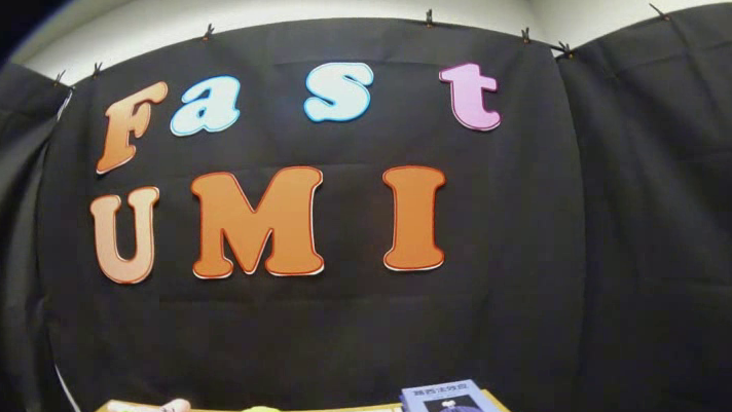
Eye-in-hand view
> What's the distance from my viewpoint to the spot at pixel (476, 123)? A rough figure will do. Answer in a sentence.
In camera coordinates, the spot at pixel (476, 123) has a depth of 96 cm.
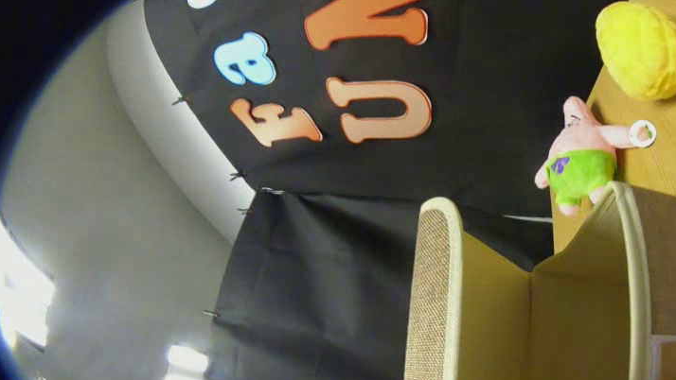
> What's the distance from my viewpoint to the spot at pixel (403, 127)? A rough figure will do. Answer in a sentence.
In camera coordinates, the spot at pixel (403, 127) has a depth of 96 cm.
